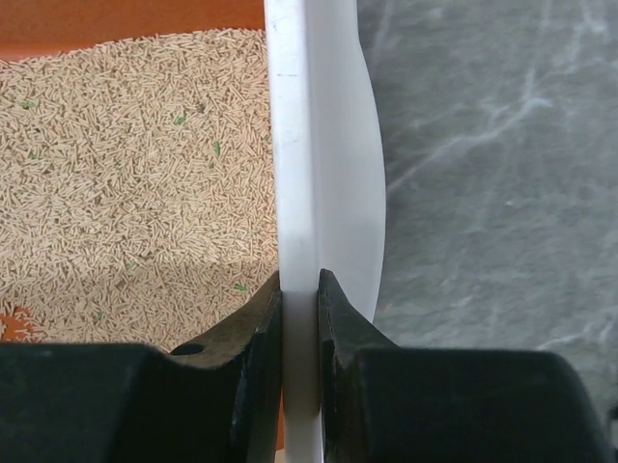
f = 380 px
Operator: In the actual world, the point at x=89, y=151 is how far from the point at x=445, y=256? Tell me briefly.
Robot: Close to 26.5 centimetres.
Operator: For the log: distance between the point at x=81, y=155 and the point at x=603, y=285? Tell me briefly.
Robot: roughly 40.2 centimetres
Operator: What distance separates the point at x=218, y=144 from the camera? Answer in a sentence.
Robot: Its depth is about 25.2 centimetres.
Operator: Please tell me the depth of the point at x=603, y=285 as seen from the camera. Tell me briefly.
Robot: Around 30.2 centimetres.
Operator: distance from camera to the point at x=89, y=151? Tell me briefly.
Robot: Close to 24.9 centimetres.
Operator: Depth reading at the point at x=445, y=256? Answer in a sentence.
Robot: The depth is 29.4 centimetres.
